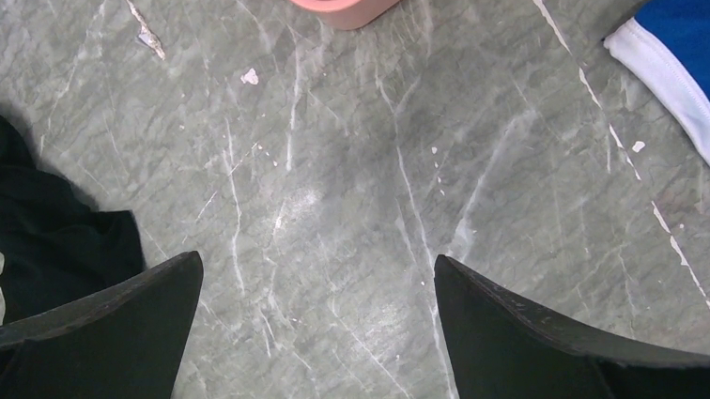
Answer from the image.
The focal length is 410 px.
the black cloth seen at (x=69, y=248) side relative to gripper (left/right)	left
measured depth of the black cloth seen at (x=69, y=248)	30.9 cm
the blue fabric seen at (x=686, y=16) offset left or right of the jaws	right 19.0 cm
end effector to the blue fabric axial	13.5 cm
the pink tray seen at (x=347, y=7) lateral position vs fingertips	right 1.1 cm
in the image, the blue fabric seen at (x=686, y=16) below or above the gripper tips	above
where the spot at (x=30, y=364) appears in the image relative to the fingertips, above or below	below
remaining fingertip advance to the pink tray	11.1 cm
